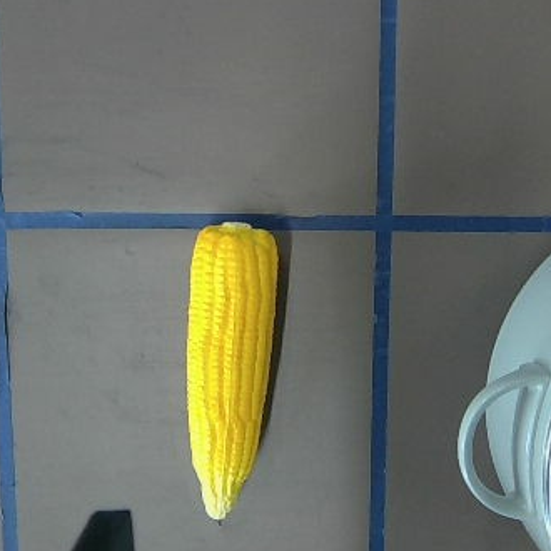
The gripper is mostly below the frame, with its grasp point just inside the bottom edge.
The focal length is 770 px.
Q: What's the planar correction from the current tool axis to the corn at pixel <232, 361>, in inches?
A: Go 2.1 inches to the left and 1.5 inches down.
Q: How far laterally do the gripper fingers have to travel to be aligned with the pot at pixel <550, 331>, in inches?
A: It comes to 4.4 inches to the right.
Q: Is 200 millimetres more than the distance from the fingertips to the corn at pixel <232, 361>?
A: No.
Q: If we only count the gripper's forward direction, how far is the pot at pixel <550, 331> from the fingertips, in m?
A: 0.230 metres from the fingertips.
